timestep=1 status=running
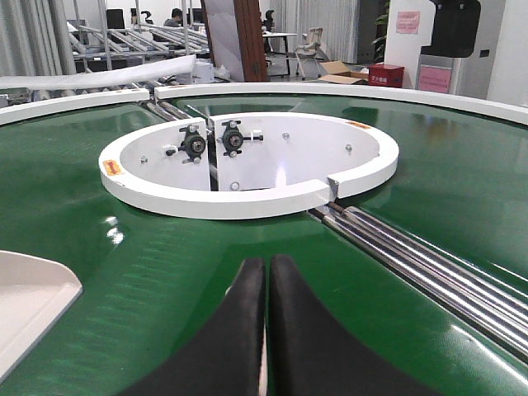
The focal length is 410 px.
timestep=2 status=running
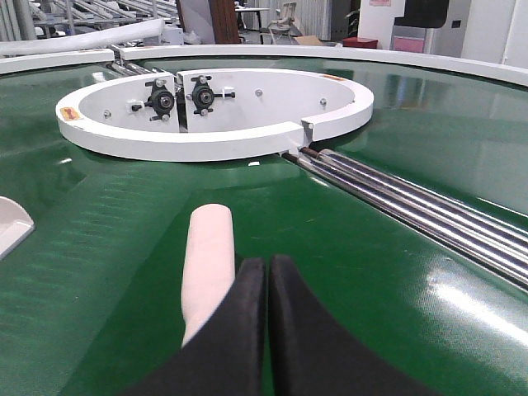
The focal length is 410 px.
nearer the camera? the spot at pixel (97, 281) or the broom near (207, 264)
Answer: the broom near (207, 264)
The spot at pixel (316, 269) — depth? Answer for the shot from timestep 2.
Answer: 38.8 centimetres
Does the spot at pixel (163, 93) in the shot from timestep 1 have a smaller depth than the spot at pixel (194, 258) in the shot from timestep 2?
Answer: no
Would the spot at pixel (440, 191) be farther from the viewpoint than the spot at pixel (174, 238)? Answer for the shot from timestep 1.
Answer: yes
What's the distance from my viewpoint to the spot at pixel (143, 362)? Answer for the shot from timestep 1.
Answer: 40.0 centimetres
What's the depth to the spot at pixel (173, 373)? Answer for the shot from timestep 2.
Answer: 6.4 centimetres
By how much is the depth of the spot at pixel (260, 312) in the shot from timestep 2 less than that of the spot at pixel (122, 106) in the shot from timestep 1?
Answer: 138.1 centimetres
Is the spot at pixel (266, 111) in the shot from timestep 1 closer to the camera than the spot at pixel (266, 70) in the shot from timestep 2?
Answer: no
